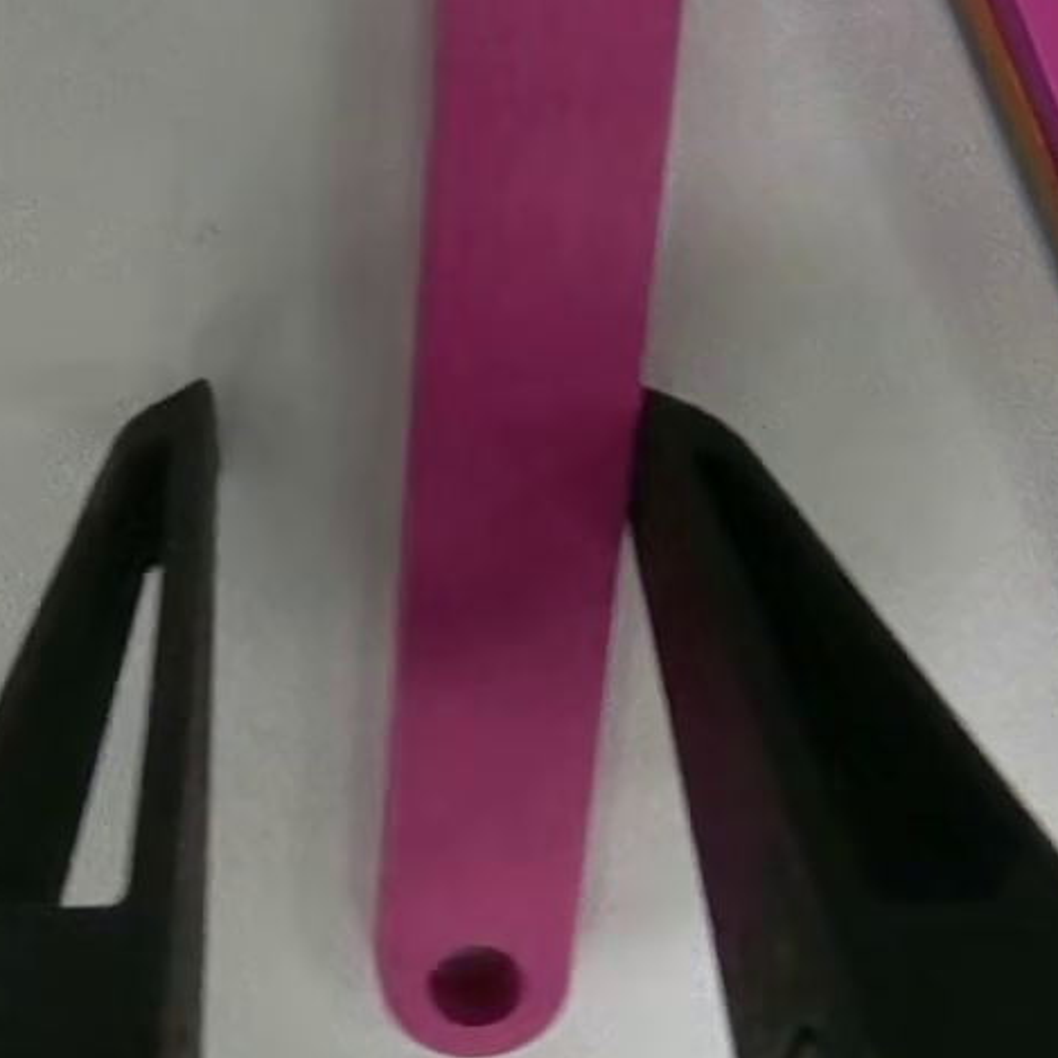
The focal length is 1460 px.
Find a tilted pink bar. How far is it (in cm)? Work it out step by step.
Location: (544, 386)
Edge pixels: (414, 368), (641, 386)
Apparent size = √((641 - 414)² + (386 - 368)²) = 228 px
True size ≈ 1.8 cm
Distance = focal length × true size / apparent size = 1460 × 1.8 / 228 = 11.5 cm
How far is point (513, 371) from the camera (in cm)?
11.3
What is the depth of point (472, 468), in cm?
11.5
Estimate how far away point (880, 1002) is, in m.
0.070
